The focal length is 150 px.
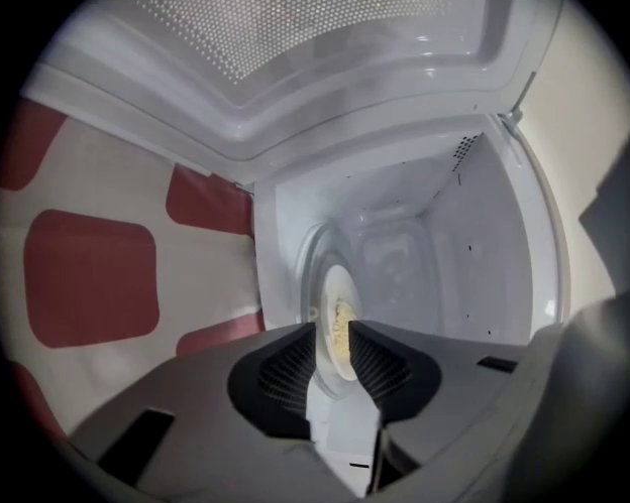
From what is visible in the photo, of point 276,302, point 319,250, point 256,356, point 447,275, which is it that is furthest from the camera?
point 447,275

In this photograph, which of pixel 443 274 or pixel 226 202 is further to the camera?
pixel 443 274

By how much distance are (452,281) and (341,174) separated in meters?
0.264

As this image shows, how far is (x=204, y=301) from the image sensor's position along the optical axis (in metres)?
0.098

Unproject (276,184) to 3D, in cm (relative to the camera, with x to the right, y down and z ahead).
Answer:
(-3.3, -5.6, 12.1)

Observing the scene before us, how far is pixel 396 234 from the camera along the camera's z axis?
0.310 m

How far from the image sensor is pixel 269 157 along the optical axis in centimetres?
9.9

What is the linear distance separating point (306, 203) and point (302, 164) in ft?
0.168

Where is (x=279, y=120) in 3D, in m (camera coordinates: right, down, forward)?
(-0.022, -0.075, 0.071)

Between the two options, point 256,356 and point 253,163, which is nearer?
point 256,356

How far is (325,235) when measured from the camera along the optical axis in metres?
0.182

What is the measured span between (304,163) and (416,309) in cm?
34.8

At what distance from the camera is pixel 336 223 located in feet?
0.804

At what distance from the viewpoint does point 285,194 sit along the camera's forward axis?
0.421 ft

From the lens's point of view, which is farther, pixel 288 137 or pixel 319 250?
pixel 319 250

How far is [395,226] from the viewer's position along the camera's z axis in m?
0.309

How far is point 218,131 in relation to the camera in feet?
0.229

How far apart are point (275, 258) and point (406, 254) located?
0.293 metres

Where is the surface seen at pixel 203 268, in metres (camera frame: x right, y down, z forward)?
(-0.084, 0.013, 0.102)

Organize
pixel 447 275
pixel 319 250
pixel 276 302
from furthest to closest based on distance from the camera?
pixel 447 275 → pixel 319 250 → pixel 276 302

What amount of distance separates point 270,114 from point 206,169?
0.215 feet

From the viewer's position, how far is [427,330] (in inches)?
10.45

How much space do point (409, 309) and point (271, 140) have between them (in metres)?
0.372
